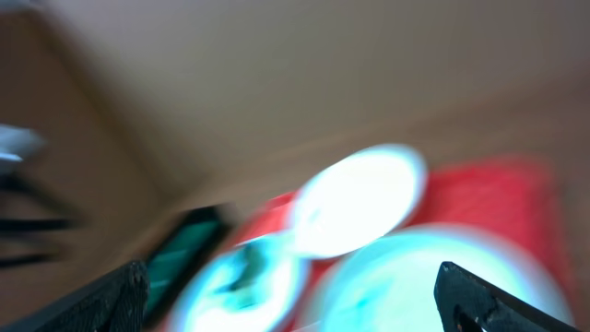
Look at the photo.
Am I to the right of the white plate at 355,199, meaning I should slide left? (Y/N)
N

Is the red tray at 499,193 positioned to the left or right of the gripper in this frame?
right

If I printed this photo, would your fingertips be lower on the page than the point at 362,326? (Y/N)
N

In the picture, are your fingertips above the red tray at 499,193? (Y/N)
N

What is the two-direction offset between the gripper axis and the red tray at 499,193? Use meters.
right: 0.220, down: 0.088

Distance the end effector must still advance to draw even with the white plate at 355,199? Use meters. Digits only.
0.301

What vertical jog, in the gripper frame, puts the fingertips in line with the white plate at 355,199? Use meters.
down: 0.154

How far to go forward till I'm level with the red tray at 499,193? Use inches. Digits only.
8.1

